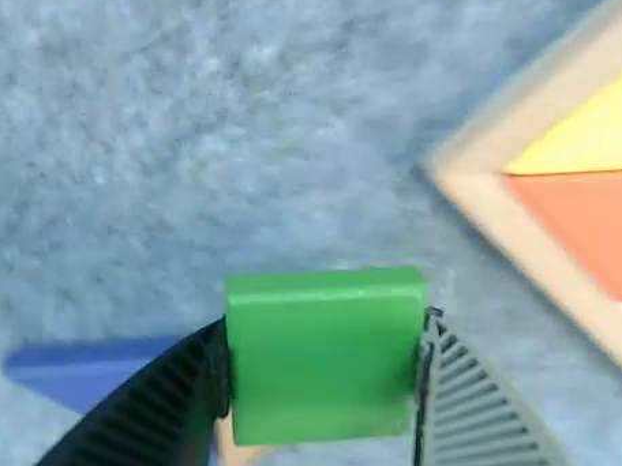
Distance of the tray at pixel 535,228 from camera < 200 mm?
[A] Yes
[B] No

[A] Yes

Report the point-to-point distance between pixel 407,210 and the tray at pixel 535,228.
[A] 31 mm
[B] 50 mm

[A] 31 mm

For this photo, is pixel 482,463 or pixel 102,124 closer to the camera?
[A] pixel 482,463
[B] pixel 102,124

[A] pixel 482,463

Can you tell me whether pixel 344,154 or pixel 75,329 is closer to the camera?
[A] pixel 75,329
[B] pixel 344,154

[B] pixel 344,154

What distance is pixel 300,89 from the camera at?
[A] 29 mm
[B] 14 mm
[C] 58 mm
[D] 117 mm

[D] 117 mm

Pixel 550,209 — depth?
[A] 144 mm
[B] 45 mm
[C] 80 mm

[A] 144 mm

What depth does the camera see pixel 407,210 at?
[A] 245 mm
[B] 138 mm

[B] 138 mm

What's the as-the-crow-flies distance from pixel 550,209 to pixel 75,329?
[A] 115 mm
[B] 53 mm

[A] 115 mm

